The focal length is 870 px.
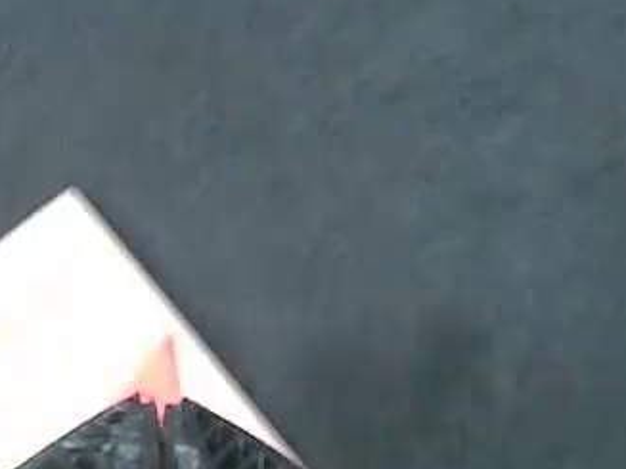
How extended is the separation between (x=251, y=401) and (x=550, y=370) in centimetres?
6.0

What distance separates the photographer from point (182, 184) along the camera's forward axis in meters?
0.157

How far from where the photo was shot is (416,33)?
15.9 centimetres

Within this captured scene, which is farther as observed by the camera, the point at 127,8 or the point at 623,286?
the point at 623,286

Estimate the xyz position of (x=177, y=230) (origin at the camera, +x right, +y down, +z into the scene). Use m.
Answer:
(-0.025, -0.001, 0.158)

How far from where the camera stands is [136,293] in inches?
6.19

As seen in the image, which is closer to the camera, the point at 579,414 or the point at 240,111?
the point at 240,111

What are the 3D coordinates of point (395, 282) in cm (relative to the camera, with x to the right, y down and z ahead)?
(1.6, 0.9, 16.8)

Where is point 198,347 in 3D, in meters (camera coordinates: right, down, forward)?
(-0.022, 0.021, 0.162)

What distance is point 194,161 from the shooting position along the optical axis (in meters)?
0.156

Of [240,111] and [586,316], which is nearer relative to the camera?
[240,111]

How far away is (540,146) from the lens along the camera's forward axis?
16.8 centimetres

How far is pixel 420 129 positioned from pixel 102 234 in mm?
60

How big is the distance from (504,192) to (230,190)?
5.1cm

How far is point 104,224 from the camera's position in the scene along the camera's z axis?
15.6cm

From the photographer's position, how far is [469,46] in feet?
0.528

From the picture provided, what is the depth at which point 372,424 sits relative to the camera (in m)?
0.174

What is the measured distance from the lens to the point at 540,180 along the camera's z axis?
169mm

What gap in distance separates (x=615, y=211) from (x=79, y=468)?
0.113 m

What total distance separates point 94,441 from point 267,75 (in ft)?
0.238
